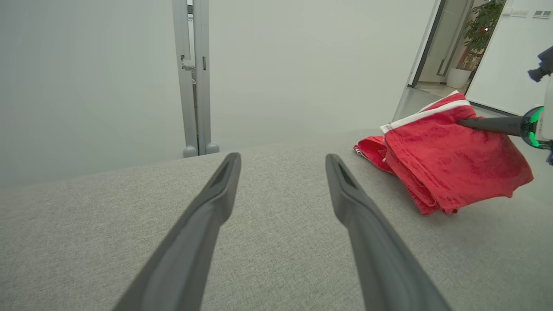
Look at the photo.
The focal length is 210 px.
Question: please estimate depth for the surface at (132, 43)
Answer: 473 mm.

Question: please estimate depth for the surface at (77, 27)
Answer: 414 mm.

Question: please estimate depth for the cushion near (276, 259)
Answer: 206 mm.

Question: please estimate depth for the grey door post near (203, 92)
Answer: 605 mm.

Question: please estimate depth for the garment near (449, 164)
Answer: 285 mm.

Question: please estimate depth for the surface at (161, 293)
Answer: 50 mm.

